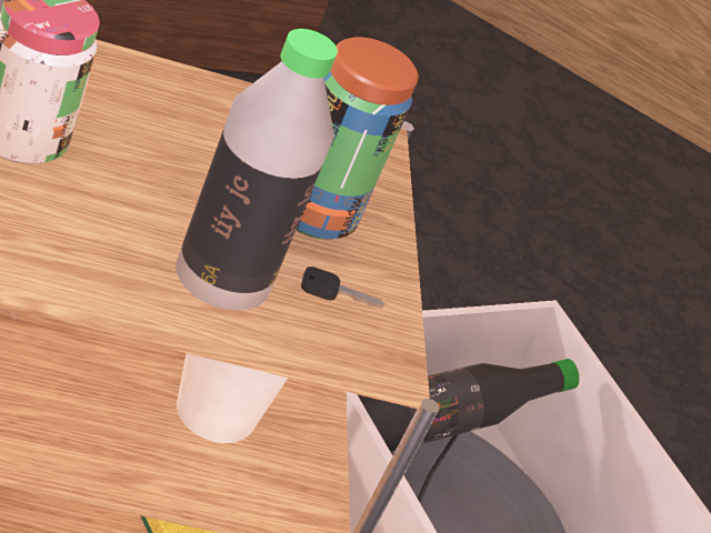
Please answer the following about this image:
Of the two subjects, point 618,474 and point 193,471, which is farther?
point 618,474

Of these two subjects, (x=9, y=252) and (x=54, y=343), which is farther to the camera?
(x=54, y=343)

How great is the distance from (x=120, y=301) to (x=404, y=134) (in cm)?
33.5

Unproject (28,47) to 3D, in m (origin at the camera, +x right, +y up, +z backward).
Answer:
(-0.202, 0.135, -0.955)

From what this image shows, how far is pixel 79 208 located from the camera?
999mm

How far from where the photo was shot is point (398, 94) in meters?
0.989

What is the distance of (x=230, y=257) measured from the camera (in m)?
0.947

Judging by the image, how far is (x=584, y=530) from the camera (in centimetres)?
157.4

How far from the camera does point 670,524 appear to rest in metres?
1.469

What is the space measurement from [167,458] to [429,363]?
0.544 metres

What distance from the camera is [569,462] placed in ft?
5.213

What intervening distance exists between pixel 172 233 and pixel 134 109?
0.134m

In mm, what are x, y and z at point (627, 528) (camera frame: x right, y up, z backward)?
(264, -254, -1520)

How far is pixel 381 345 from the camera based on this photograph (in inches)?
39.29

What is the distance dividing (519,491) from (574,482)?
5.9cm

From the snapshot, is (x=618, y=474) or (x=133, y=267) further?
(x=618, y=474)

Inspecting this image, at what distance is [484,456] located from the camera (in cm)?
158.8

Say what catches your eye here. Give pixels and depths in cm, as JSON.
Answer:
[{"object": "bottle", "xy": [472, 398], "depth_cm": 144.2}, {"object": "jar", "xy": [360, 132], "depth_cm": 99.9}]
